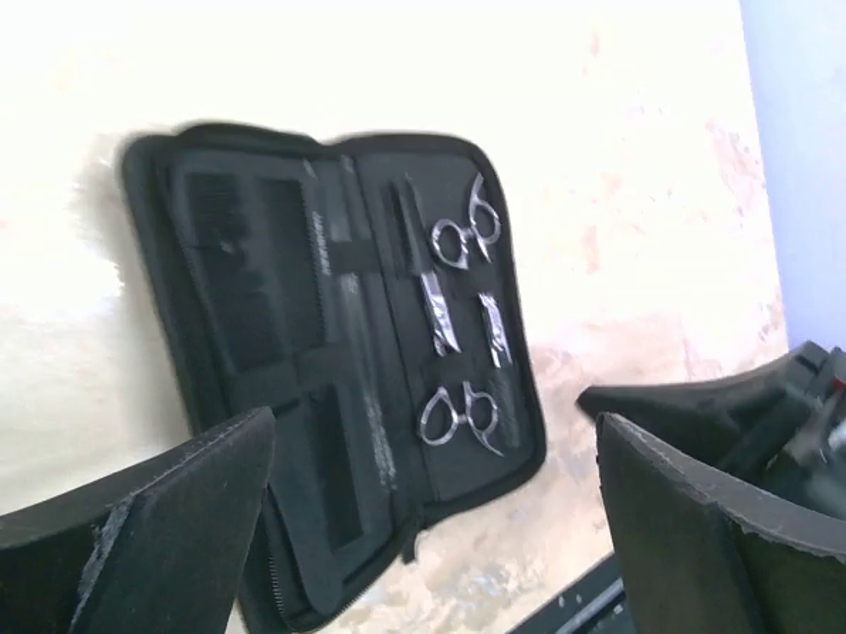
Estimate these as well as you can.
[request] Is the scissors at pixel <471, 397> left or right of the robot hand?
[reply] right
[request] From the fingertips, how far forward (along the gripper axis) is the black case at pixel <286, 253>? No need to be exact.
[reply] 12 cm
[request] Robot self-check: advance 20 cm in gripper direction; still short of the scissors at pixel <471, 397>?
[reply] no
[request] Relative to the gripper, how far over to the left or right is the black case at pixel <286, 253>? No need to be exact.
[reply] left by 7 cm
